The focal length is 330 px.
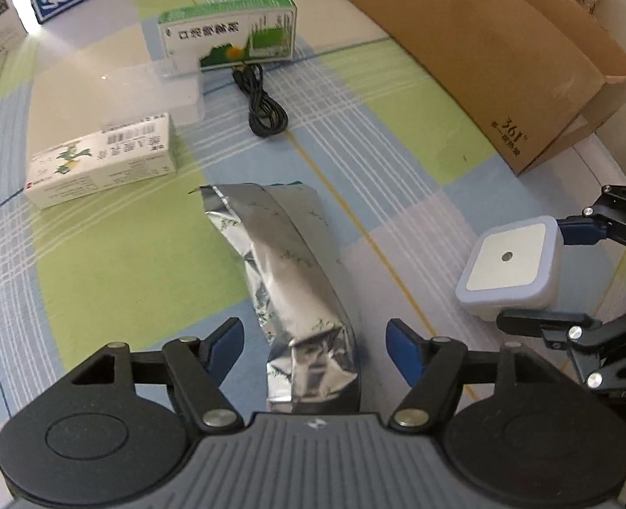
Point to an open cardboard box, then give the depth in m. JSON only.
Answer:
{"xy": [498, 62], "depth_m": 0.196}

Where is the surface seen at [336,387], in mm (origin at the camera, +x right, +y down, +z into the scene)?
(8, 44, 103)

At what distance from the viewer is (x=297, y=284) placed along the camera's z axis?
0.365 ft

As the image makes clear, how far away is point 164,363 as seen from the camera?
0.088 meters

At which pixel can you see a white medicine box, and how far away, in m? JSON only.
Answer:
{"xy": [103, 163], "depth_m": 0.179}

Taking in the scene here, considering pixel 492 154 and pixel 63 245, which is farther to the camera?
pixel 492 154

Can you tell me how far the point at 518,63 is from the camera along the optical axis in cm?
18.0

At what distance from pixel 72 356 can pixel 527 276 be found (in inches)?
10.54

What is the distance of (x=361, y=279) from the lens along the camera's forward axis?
19.5cm

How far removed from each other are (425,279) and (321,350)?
116 mm

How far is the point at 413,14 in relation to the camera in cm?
24.4

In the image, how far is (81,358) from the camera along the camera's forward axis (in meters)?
0.158

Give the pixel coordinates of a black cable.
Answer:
(263,106)

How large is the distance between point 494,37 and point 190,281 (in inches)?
11.09

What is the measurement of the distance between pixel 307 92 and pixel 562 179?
0.257 metres

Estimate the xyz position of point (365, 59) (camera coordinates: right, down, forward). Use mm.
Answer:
(50, -186, 271)

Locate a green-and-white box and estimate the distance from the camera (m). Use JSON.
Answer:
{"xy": [230, 35], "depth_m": 0.215}

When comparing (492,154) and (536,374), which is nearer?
(536,374)

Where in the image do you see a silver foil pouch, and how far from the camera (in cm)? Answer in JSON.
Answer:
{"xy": [292, 273], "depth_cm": 11.2}

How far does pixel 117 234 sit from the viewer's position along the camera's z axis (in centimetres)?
18.8

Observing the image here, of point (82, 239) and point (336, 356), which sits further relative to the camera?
point (82, 239)

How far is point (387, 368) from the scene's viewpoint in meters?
0.177
